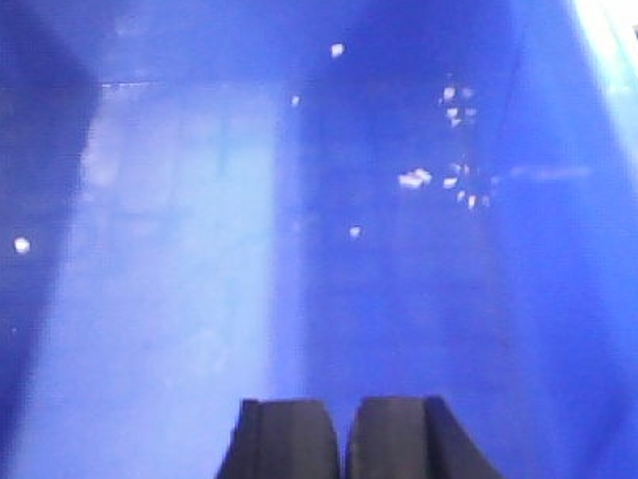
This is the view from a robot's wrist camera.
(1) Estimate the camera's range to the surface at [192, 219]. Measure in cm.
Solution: 45.3
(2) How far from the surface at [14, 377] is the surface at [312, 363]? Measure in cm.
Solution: 14.6
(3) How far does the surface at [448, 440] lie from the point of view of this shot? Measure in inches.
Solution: 3.9
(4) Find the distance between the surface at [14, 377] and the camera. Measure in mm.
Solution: 389
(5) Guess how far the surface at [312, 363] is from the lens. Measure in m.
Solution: 0.387
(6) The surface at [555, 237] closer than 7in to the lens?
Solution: Nope.
